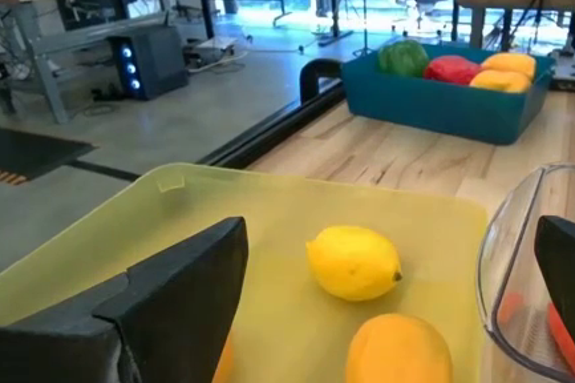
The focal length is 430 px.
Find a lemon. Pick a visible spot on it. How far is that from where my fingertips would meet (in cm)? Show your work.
Where the fingertips would meet: at (392, 239), depth ~ 11.0 cm
Lemon: at (352, 254), depth ~ 27.5 cm
Forward = object depth - fingertip depth = 27.5 - 11.0 = 16.5 cm
Right of the fingertips ~ -1.0 cm
Down from the fingertips ~ 3.9 cm
Total distance = sqrt(forward**2 + right**2 + down**2) = sqrt(16.5**2 + (-1.0)**2 + 3.9**2) = 17.0 cm
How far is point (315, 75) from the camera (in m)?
0.709
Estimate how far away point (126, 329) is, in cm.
6.0
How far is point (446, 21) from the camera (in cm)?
466.1
